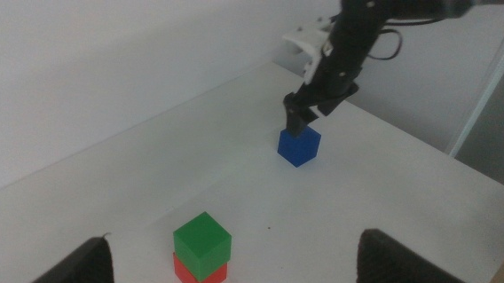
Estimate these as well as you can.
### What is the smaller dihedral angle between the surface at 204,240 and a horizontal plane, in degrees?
3

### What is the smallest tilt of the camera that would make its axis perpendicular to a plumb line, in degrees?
43

